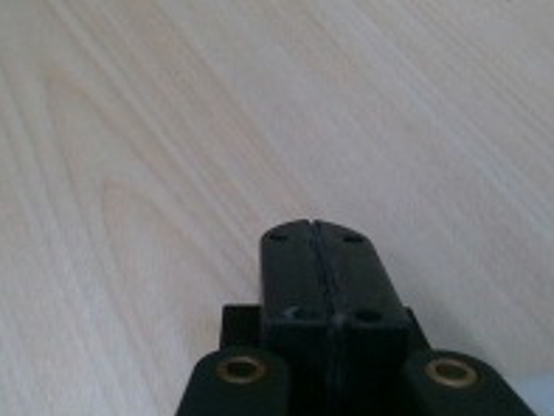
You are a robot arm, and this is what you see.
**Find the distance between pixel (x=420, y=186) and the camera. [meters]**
That's 0.137 m.

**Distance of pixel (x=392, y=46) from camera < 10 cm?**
nope

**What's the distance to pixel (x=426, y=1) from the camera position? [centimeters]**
That's 16.0 cm.

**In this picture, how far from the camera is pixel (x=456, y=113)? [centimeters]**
14.4 cm.

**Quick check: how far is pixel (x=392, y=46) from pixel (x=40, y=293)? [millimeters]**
approx 104 mm

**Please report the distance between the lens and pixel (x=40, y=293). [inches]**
Close to 5.4 in.

